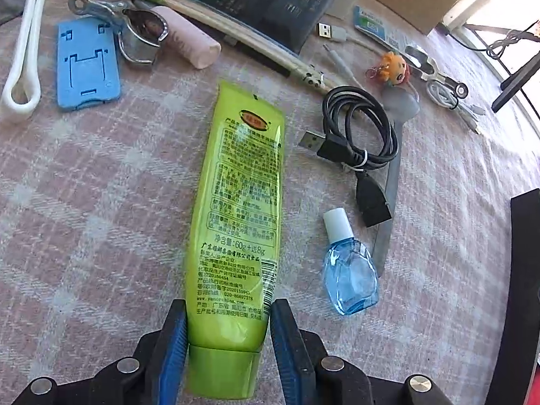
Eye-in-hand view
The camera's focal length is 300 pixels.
Input: One person says the lime-green tube is left of the small blue dropper bottle at column 350, row 275 in the camera view; another says right. Which word did the mistaken person use: right or left?
Output: Right.
Input: Turned a quarter turn clockwise, would the lime-green tube sit above the small blue dropper bottle at column 350, row 275 in the picture?
Output: Yes.
